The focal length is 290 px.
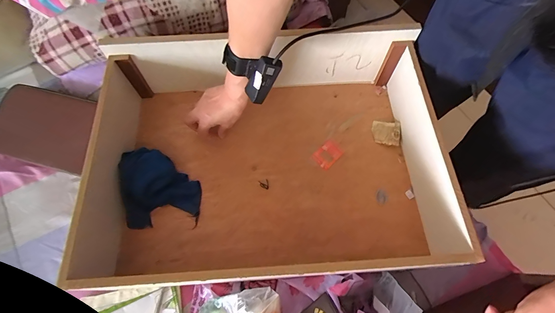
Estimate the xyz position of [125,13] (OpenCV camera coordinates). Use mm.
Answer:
(-293, -276, 562)

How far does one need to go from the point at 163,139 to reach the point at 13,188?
331 mm

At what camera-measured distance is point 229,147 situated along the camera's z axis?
596 mm

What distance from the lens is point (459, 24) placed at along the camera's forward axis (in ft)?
1.442

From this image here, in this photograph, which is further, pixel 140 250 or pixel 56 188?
pixel 56 188

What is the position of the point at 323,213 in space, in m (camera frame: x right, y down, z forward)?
(0.086, 0.107, 0.542)

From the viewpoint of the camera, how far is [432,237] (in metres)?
0.493

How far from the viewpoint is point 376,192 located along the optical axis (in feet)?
1.832

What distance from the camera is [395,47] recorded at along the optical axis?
1.827ft

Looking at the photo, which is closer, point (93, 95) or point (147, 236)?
point (147, 236)

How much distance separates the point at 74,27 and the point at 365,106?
596mm

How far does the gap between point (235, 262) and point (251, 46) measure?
34.6cm

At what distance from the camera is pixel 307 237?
20.70 inches

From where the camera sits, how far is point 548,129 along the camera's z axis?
44.5 centimetres

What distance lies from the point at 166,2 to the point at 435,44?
1.678 ft

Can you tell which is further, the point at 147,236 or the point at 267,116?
the point at 267,116

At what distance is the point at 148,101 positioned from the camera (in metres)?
0.651

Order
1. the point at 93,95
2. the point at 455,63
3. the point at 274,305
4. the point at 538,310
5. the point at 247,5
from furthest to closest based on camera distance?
1. the point at 93,95
2. the point at 455,63
3. the point at 274,305
4. the point at 247,5
5. the point at 538,310

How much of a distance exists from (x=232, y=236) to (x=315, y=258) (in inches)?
5.92

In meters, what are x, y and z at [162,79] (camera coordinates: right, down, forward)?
(-0.240, -0.162, 0.610)

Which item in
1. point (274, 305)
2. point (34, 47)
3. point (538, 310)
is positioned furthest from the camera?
point (34, 47)

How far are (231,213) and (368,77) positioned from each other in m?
0.417

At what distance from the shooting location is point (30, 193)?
1.984 ft
